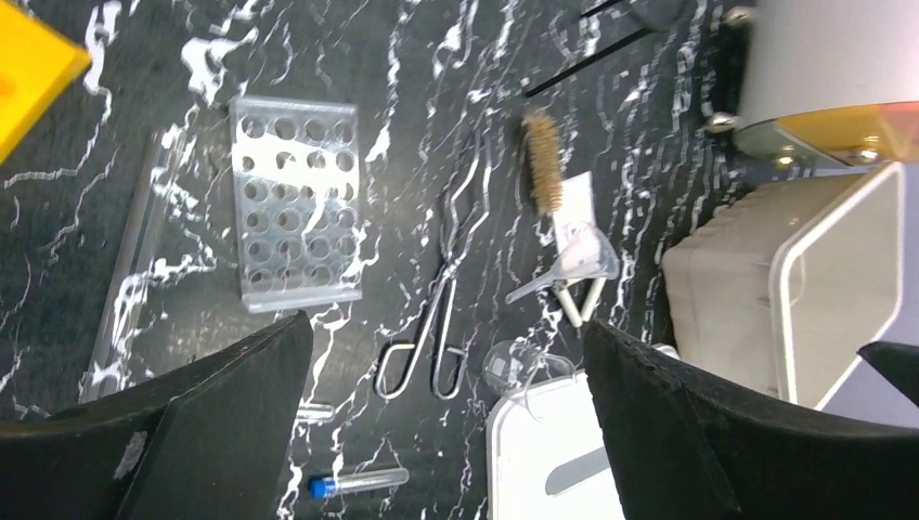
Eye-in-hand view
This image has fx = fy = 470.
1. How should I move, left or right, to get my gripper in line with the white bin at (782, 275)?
Looks like right.
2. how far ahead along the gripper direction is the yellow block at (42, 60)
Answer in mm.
About 154 mm.
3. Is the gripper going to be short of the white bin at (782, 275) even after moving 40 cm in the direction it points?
no
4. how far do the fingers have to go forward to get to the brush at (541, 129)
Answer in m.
0.273 m ahead.
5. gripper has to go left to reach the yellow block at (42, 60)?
yes
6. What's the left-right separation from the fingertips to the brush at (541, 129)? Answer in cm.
8.2 cm right, more or less.
